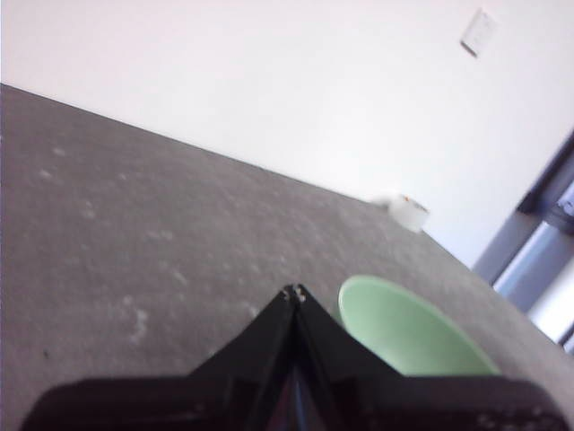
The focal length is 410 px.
checking depth order, pixel (202,337) or pixel (505,27) nearer the camera?
Answer: pixel (202,337)
What is the distance between the camera and pixel (239,301)? I need it in cm. Number only.
Answer: 44.6
Depth reading at pixel (314,172)? I need it in cm. Number only.
Answer: 103.5
Tell me the distance between pixel (314,172) and pixel (239,301). I need it in cm. Number only.
Answer: 63.2
how far is pixel (505,27) from pixel (206,297) in real life
I need it in cm. Number only.
Answer: 106.0
What's the z-distance of pixel (206,297) from the camera? I need it in cm. Number only.
Answer: 42.2
Say the depth of pixel (21,212). I need it in cm. Number only.
Answer: 39.5
